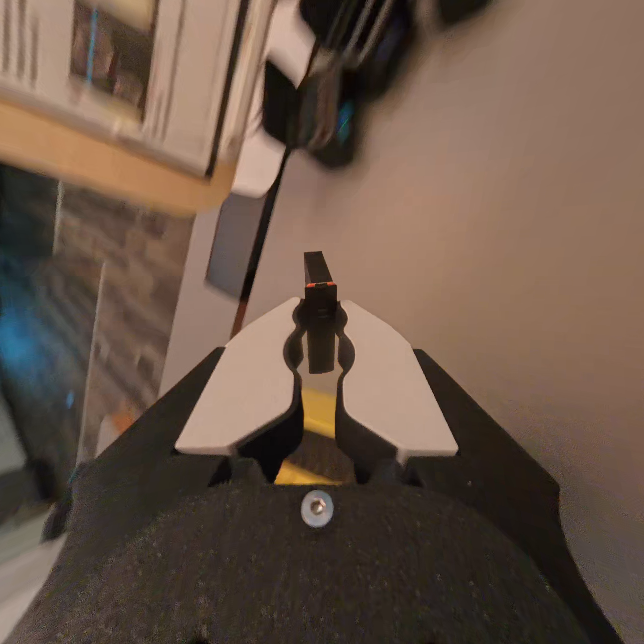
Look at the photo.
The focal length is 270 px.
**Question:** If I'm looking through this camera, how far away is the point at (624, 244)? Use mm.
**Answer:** 196

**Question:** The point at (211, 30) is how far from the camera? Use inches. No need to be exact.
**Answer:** 9

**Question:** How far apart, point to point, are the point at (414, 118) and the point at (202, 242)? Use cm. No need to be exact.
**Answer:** 36

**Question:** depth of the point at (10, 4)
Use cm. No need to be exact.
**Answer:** 18

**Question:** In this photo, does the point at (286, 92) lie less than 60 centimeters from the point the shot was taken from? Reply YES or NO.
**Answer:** YES

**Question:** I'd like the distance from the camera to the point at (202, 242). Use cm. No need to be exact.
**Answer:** 47

